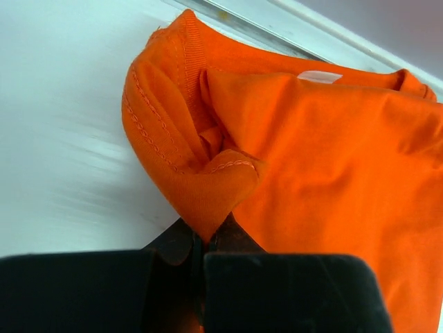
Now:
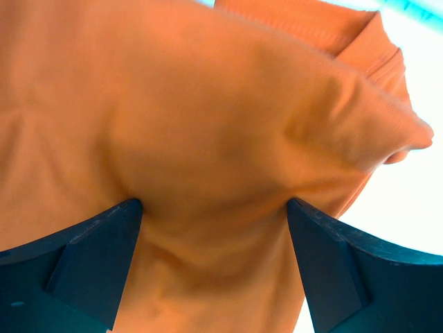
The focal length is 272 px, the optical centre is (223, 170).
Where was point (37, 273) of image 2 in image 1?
on the gripper
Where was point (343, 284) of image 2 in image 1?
on the gripper
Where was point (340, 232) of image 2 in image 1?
on the gripper
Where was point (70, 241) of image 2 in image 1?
on the gripper
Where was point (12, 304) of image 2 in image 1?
on the gripper
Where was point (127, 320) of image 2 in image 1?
out of view
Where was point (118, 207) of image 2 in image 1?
on the gripper
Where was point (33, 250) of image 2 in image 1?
on the gripper
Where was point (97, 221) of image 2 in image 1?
on the gripper
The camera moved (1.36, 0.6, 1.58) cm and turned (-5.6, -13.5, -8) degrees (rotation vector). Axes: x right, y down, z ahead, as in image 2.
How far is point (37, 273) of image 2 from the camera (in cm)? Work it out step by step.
Match in image 1: it moves with the camera, so can't triangulate
Depth ≈ 6.6 cm
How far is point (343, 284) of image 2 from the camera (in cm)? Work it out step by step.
Match in image 1: it moves with the camera, so can't triangulate
Depth ≈ 7.8 cm
